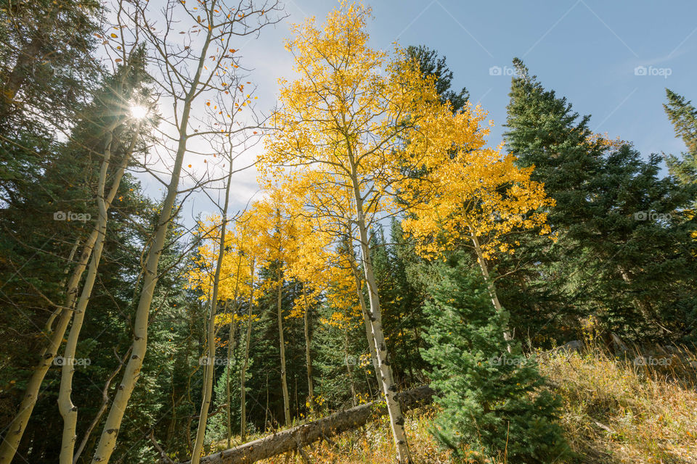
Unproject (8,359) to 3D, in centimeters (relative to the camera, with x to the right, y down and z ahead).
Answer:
(-628, 236, 495)

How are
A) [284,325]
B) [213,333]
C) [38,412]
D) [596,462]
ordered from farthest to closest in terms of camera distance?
[284,325], [38,412], [596,462], [213,333]

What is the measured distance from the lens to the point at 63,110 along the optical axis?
4512mm

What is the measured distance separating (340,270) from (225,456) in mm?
5903

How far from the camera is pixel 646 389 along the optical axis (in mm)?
5320

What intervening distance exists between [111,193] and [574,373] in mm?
10074

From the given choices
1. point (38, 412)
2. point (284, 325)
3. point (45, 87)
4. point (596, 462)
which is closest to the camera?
point (596, 462)

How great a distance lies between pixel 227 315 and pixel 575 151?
15.1m

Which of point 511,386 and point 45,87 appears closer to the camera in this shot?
point 511,386

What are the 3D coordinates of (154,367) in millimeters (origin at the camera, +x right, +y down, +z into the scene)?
(-6318, 4405, 8734)

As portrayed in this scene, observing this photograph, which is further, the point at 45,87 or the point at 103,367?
the point at 103,367

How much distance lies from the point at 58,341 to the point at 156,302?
476cm

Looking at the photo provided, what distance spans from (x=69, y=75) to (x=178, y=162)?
4.77 metres

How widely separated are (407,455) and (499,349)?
2.23 meters

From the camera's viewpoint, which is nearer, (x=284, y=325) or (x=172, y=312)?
(x=172, y=312)

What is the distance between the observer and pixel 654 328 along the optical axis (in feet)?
29.0

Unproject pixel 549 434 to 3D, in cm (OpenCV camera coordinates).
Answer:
(298, 301, 398)

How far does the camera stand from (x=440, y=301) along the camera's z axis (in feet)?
16.7

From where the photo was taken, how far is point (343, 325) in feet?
44.4

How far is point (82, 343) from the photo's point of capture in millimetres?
5562

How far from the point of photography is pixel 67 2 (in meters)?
6.05

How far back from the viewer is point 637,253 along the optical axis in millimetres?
8664

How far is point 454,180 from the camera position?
8398 millimetres
